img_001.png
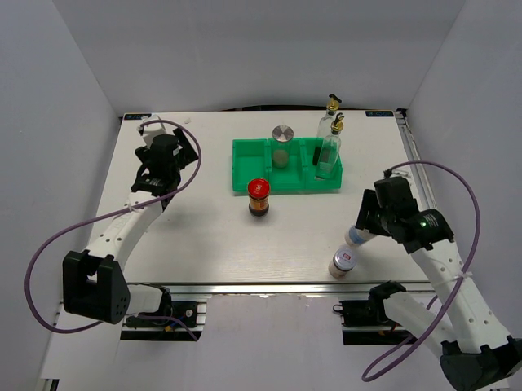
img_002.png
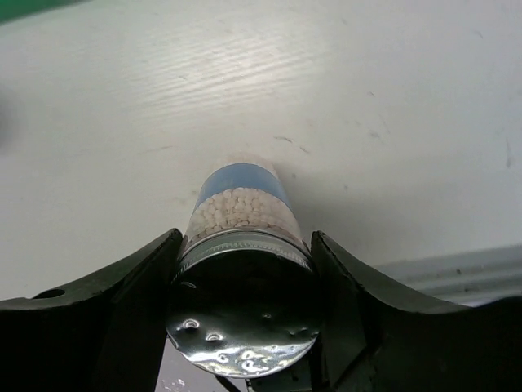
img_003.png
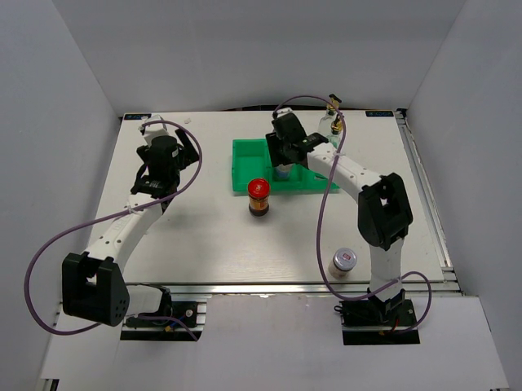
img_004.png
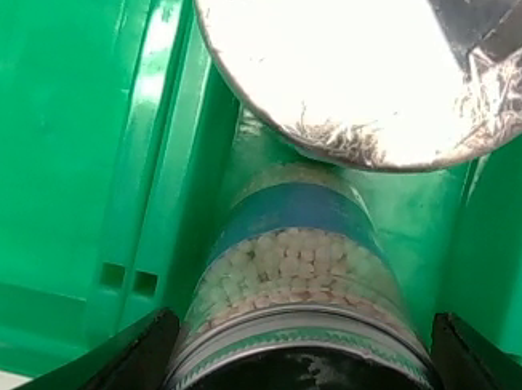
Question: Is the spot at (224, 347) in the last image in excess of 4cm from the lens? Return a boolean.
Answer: True

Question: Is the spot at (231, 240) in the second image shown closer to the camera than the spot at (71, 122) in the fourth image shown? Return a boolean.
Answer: True

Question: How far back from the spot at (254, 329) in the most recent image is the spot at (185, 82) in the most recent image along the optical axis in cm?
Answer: 8.6

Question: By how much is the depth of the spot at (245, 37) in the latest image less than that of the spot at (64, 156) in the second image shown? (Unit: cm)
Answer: 21.9

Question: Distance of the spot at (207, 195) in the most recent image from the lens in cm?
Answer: 21.3

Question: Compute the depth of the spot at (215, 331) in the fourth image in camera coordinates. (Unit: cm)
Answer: 10.3

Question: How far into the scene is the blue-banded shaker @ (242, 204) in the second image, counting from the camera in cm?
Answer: 13.0

